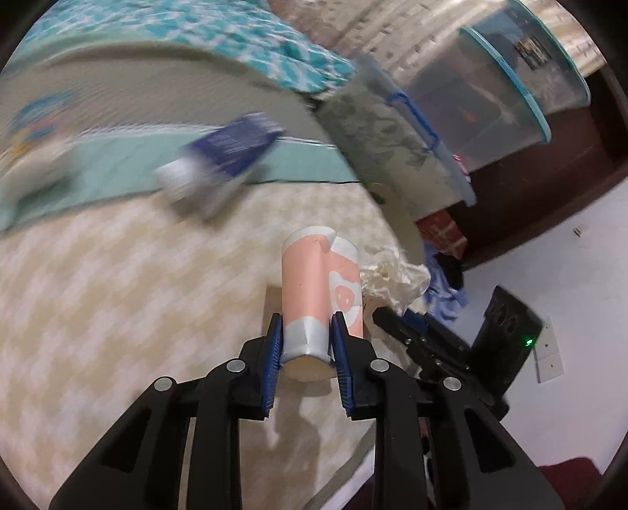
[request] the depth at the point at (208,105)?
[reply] 0.242m.
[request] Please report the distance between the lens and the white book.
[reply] I can't find the white book in this picture.
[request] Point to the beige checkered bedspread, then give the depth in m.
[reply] (117,294), 0.113m
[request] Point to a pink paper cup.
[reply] (309,286)
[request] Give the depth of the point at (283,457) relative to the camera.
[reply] 0.135m.
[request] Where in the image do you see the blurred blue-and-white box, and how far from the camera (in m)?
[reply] (232,153), 0.158m
